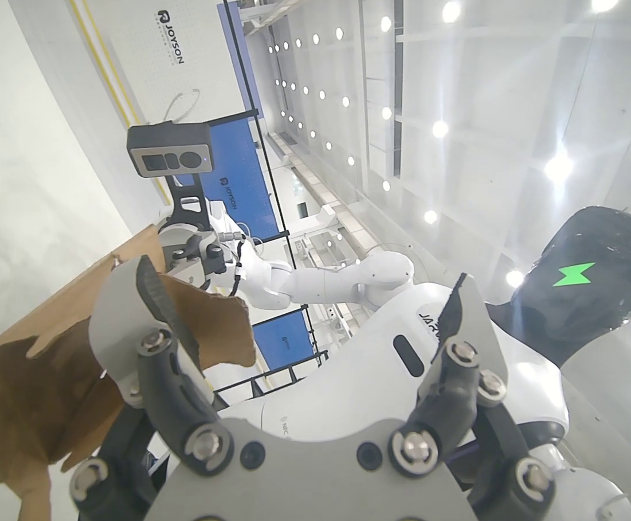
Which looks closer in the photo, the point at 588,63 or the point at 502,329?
the point at 502,329

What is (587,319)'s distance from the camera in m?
0.39

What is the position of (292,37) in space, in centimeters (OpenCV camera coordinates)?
(-59.7, -582.4, 696.0)

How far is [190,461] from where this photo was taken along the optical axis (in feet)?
0.17

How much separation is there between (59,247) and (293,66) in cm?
866.3

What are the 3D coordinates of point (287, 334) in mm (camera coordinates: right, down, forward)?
(-421, 1134, 4185)

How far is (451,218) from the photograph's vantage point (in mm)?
4923

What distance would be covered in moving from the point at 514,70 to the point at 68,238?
4.85 m

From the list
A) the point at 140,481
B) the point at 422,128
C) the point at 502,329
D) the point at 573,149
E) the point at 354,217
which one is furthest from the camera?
the point at 354,217

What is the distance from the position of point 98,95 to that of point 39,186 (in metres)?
2.50

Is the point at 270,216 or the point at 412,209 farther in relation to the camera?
the point at 412,209

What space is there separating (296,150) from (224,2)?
19.050 ft

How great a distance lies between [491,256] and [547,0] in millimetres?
3391

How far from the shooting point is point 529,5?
116.80 inches

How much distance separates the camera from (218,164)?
2.90 m

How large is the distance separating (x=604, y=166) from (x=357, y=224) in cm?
471.2

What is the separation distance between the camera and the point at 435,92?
14.479 ft

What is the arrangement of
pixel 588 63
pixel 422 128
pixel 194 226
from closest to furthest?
pixel 194 226
pixel 588 63
pixel 422 128

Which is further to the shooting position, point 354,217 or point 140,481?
point 354,217

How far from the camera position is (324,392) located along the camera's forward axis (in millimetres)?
434

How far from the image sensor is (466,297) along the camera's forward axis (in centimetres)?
10.3

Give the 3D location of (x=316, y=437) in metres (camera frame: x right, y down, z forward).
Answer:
(0.001, 0.257, 0.390)

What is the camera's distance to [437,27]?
4.00m
